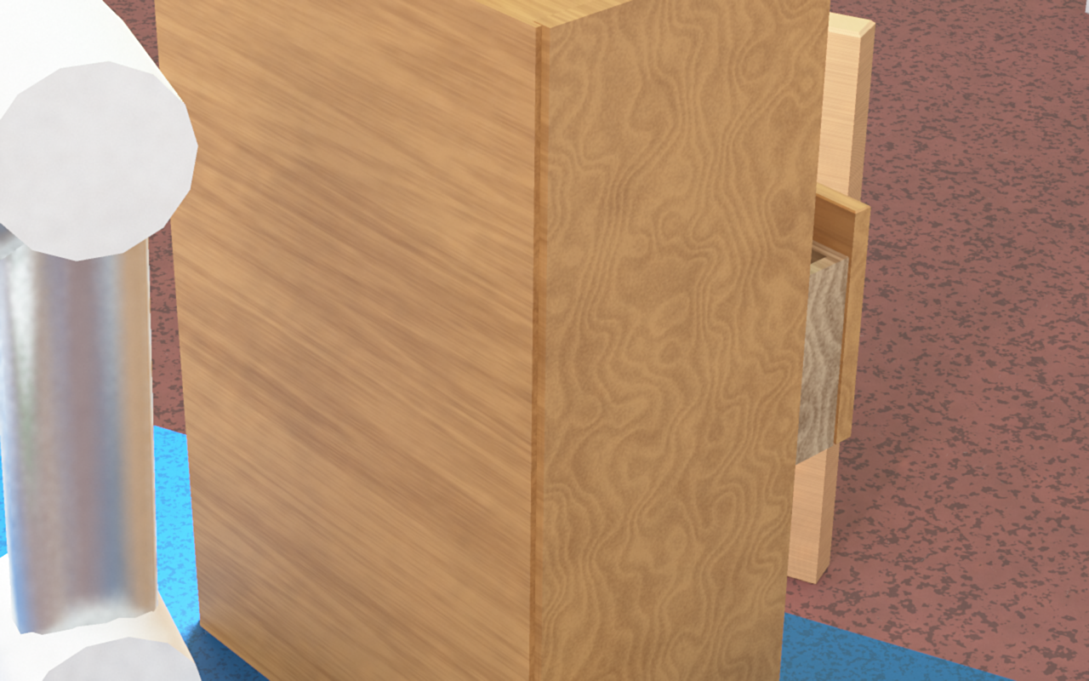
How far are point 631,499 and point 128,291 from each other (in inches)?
10.54

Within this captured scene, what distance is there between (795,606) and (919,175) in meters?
1.128

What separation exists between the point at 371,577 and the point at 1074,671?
148.6 centimetres

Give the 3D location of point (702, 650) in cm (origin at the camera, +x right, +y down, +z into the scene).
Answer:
(8.4, 16.5, 129.2)

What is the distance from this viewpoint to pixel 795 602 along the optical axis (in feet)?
8.870

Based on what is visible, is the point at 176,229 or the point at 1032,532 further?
the point at 1032,532

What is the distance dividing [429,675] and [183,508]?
1.139ft

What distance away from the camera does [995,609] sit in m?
2.696

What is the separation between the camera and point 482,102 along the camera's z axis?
42.45 inches

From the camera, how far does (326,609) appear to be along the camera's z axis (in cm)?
133.9

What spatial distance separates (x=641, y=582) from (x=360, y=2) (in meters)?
0.328

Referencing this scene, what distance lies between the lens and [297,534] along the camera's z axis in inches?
52.57

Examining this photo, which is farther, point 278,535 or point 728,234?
point 278,535

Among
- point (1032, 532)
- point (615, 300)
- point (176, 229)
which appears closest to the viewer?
point (615, 300)

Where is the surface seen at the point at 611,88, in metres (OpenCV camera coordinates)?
(0.029, -0.111, 1.072)

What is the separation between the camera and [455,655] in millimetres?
1252

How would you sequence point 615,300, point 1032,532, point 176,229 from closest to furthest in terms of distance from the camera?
point 615,300 → point 176,229 → point 1032,532

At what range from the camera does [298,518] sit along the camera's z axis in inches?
52.32

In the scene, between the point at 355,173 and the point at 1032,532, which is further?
the point at 1032,532

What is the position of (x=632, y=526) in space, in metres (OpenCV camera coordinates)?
(0.044, 0.092, 1.207)

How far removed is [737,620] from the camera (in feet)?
4.276

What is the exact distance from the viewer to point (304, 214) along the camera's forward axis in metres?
1.221

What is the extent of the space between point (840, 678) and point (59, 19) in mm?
623
